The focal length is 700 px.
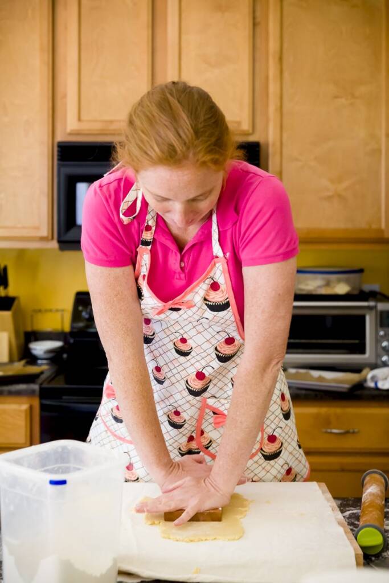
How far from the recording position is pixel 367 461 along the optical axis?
2.47m

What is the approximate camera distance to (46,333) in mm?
3031

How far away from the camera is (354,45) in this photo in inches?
103

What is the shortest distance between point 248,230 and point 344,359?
1521 mm

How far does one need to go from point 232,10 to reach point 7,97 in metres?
0.91

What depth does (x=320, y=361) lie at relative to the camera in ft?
8.73

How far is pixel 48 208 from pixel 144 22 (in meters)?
0.79

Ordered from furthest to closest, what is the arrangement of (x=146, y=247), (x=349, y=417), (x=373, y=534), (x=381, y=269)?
1. (x=381, y=269)
2. (x=349, y=417)
3. (x=146, y=247)
4. (x=373, y=534)

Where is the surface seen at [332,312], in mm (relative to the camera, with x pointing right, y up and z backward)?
(518, -78, -2646)

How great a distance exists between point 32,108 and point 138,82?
42 centimetres

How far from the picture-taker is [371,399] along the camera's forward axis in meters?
2.44

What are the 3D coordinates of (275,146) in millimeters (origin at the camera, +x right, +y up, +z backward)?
(305, 546, -2652)

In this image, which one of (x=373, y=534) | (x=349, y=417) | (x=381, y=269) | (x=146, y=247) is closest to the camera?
(x=373, y=534)

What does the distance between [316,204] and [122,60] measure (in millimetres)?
909

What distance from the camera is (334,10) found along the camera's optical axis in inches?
103

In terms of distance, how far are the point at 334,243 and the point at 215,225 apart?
1.49 m

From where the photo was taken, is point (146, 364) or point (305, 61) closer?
point (146, 364)

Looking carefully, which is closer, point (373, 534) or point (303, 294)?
point (373, 534)

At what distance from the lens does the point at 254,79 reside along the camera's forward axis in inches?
105

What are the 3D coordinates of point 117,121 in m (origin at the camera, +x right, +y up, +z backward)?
(-0.29, 0.64, -2.66)

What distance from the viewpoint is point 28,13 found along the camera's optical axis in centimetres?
266

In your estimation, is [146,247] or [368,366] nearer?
[146,247]

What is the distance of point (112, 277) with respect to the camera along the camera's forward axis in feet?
4.22
